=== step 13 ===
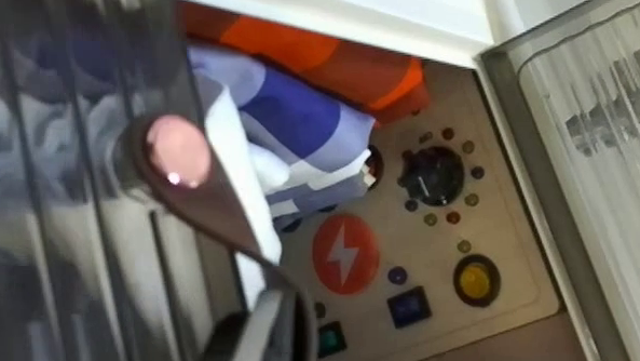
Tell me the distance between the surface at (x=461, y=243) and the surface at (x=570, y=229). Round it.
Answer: 2 inches
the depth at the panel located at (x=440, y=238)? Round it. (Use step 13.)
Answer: 14 inches
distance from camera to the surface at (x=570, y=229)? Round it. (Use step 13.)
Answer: 12 inches
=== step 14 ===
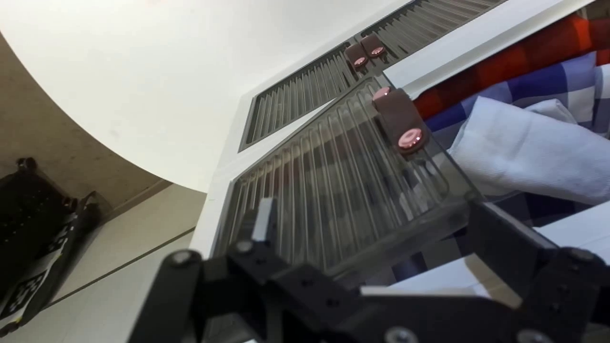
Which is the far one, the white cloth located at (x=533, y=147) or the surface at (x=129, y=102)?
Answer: the surface at (x=129, y=102)
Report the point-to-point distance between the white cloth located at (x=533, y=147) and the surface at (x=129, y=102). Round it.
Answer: 27 inches
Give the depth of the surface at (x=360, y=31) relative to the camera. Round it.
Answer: 24 inches
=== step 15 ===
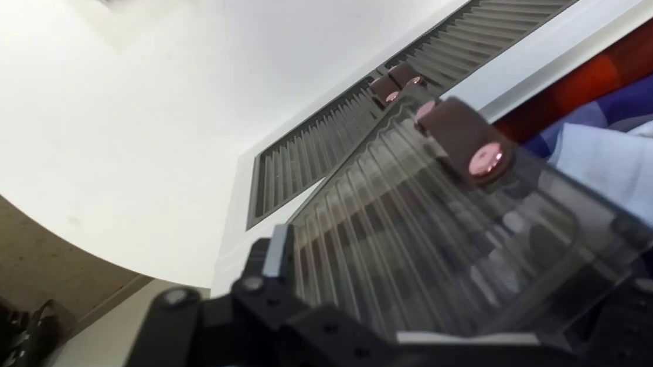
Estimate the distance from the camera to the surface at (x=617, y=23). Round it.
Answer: 12 inches
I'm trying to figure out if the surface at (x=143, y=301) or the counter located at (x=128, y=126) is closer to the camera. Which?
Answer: the counter located at (x=128, y=126)
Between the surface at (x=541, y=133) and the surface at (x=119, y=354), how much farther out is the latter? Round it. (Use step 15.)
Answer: 38 inches
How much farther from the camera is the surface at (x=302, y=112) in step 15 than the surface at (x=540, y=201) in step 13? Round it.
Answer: 12 inches
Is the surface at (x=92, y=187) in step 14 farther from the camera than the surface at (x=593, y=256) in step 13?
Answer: yes
